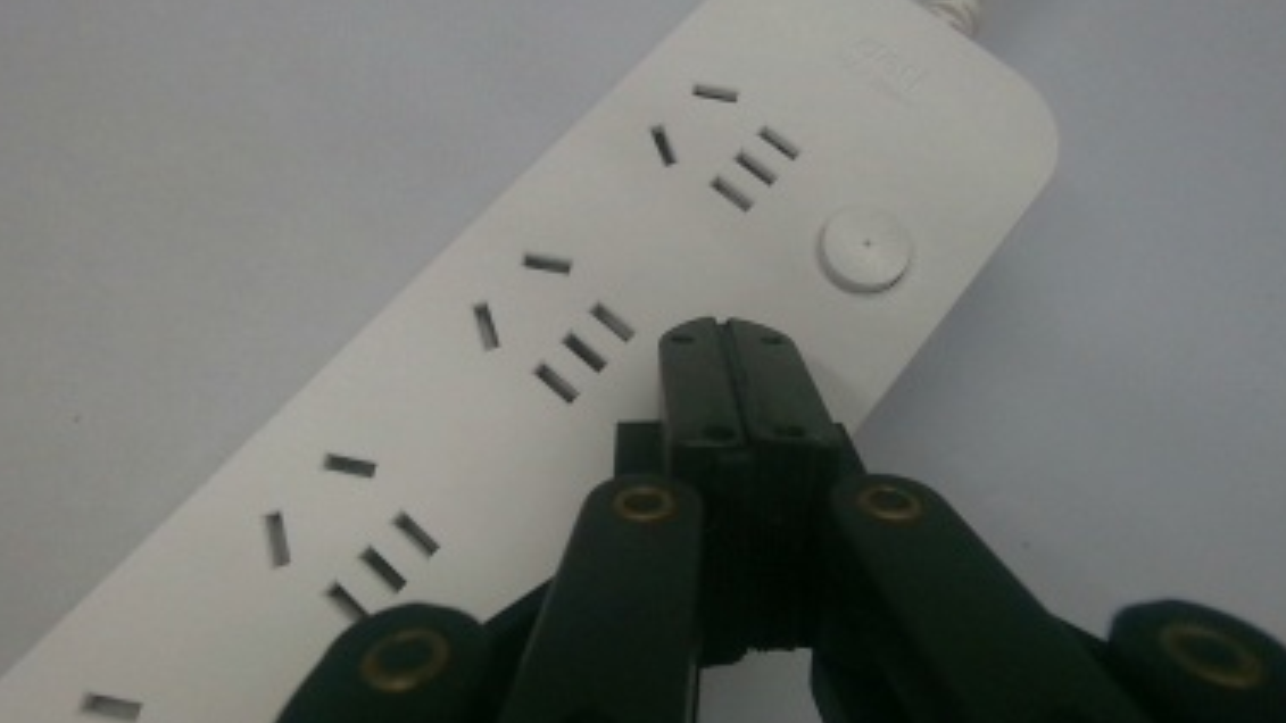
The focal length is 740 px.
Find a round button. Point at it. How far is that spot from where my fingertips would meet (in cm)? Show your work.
Where the fingertips would meet: pixel (695, 380), depth ≈ 11.2 cm
Round button: pixel (861, 254), depth ≈ 11.6 cm
Forward = object depth - fingertip depth = 11.6 - 11.2 = 0.4 cm
Right of the fingertips ≈ 2.6 cm
Down from the fingertips ≈ -2.0 cm
Straight-line distance = √(forward² + right² + down²) = √(0.4² + 2.6² + (-2.0)²) = 3.3 cm
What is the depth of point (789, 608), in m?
0.078
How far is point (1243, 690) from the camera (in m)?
0.050
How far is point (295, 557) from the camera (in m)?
0.104
